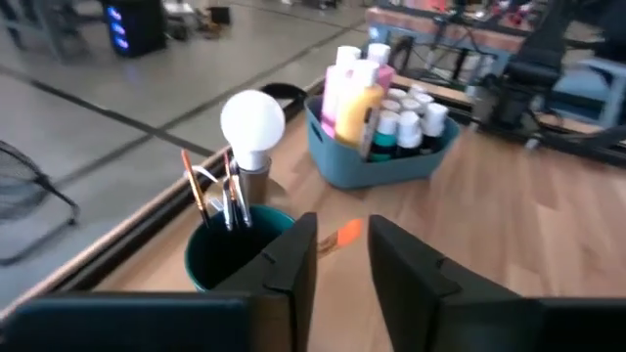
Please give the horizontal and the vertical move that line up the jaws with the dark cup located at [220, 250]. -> 8.1 centimeters to the left, 7.6 centimeters down
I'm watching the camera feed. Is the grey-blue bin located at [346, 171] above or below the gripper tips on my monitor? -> above
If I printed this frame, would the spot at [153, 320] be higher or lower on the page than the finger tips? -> lower
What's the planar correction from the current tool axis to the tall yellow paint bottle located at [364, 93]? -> 4.5 centimeters to the right, 2.3 centimeters up
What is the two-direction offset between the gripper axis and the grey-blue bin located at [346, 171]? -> 2.9 centimeters to the right, 7.4 centimeters down
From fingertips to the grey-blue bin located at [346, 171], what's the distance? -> about 29.8 centimeters
